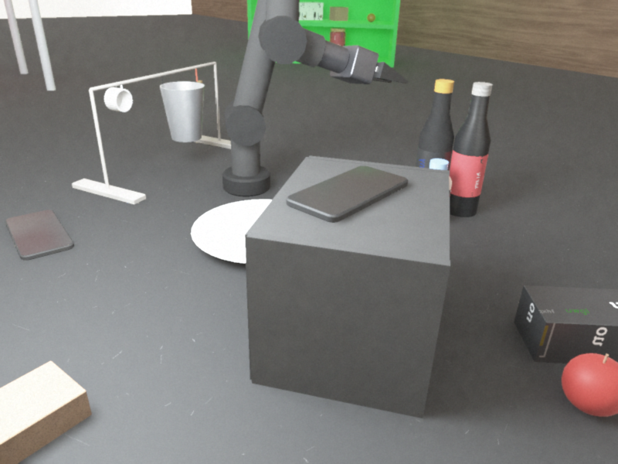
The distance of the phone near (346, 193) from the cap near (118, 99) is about 0.63m.
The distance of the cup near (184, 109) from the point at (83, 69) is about 1.42m.
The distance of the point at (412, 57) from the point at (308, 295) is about 2.51m.
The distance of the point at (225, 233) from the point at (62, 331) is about 0.30m.
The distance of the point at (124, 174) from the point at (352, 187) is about 0.68m.
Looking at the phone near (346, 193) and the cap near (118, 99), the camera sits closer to the phone.
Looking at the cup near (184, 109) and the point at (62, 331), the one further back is the cup near (184, 109).
